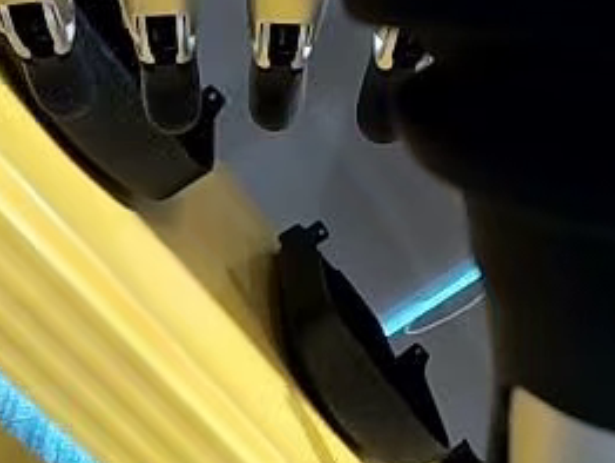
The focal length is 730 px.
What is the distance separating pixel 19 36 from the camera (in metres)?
0.151

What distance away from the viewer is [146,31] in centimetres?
17.4

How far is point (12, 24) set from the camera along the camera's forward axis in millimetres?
145

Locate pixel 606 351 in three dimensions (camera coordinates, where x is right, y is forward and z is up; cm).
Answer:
(2.3, 6.0, -0.9)

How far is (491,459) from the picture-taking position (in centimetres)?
7.6

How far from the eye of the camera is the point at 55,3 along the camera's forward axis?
146mm

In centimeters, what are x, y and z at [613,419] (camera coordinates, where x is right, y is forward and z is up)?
(2.4, 6.2, -1.5)

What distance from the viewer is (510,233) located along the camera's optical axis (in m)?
0.060

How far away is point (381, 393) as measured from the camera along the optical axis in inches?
15.58

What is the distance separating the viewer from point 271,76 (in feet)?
0.630

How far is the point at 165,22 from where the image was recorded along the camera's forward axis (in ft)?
0.563
